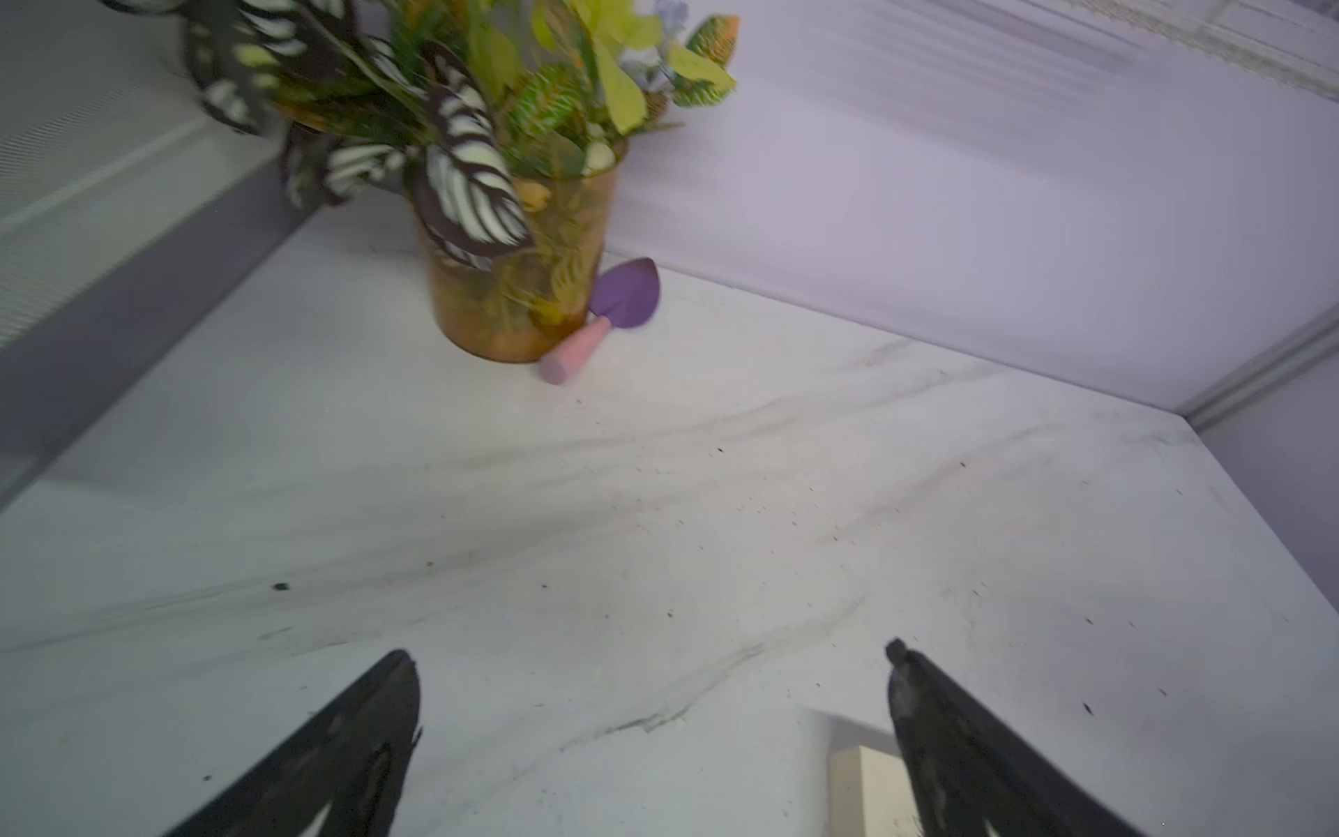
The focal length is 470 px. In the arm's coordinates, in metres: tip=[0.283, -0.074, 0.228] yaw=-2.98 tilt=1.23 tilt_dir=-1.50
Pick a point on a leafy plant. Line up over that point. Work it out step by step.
Leafy plant: pixel (481, 114)
Where the gripper would land: (558, 802)
Error right in the image ≈ -0.080 m
Error up in the image ≈ 0.185 m
Image right, in the arm's axes = (cos(yaw), sin(yaw)) = (cos(-2.98), sin(-2.98)) = (-0.987, -0.161)
Image up, in the arm's axes = (-sin(yaw), cos(yaw)) = (0.161, -0.987)
Move = error right · image right + error up · image up = -0.080 · (-0.987, -0.161) + 0.185 · (0.161, -0.987) = (0.109, -0.170) m
New position = tip + move = (0.283, -0.074) + (0.109, -0.170) = (0.392, -0.244) m
Distance to move = √(0.109² + (-0.170)²) = 0.202 m
Lined up before moving (within 0.02 m)? 0.202 ≥ 0.02, so no
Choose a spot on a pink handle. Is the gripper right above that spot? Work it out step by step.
Pink handle: pixel (560, 364)
Where the gripper would land: (558, 802)
Error right in the image ≈ -0.041 m
Error up in the image ≈ 0.266 m
Image right, in the arm's axes = (cos(yaw), sin(yaw)) = (cos(-2.98), sin(-2.98)) = (-0.987, -0.161)
Image up, in the arm's axes = (-sin(yaw), cos(yaw)) = (0.161, -0.987)
Move = error right · image right + error up · image up = -0.041 · (-0.987, -0.161) + 0.266 · (0.161, -0.987) = (0.083, -0.256) m
New position = tip + move = (0.283, -0.074) + (0.083, -0.256) = (0.366, -0.330) m
Distance to move = √(0.083² + (-0.256)²) = 0.269 m
Lined up (within 0.02 m)? 0.269 ≥ 0.02, so no
